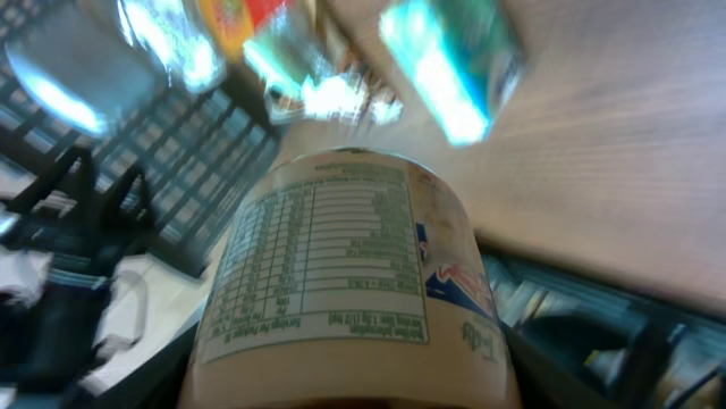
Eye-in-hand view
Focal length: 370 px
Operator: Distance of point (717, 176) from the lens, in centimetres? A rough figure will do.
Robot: 18 centimetres
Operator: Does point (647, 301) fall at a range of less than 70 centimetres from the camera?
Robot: yes
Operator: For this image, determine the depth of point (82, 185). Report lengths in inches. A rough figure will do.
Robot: 13 inches
